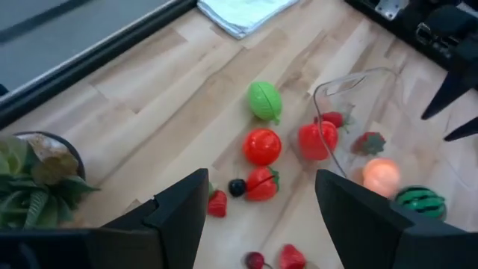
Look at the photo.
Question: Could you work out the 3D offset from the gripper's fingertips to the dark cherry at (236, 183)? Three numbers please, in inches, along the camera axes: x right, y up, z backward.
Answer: -0.6, -1.7, -8.3

